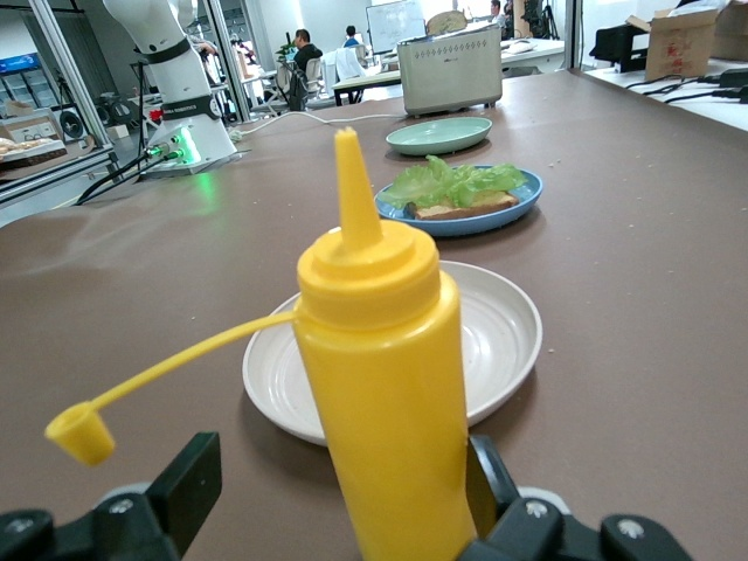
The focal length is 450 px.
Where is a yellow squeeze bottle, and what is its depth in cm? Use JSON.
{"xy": [378, 306], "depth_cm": 10.0}
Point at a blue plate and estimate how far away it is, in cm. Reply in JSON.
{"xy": [463, 227], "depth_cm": 45.9}
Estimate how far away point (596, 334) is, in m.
0.304
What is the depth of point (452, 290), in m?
0.118
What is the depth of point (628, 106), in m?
0.885
